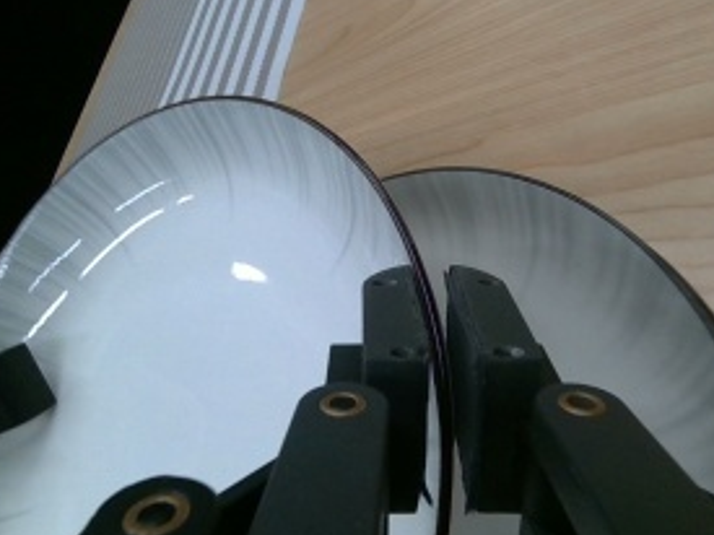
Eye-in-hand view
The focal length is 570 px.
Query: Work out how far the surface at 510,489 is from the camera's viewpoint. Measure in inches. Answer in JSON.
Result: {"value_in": 3.0}
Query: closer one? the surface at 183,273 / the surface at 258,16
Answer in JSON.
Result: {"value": "surface at 183,273"}
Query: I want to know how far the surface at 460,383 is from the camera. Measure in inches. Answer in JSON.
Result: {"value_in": 3.2}
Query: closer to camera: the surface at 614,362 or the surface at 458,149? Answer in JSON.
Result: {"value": "surface at 614,362"}
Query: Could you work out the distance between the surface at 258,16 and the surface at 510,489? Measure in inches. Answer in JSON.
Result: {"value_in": 14.6}
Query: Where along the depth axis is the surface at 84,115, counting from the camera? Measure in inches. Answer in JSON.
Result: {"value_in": 22.0}
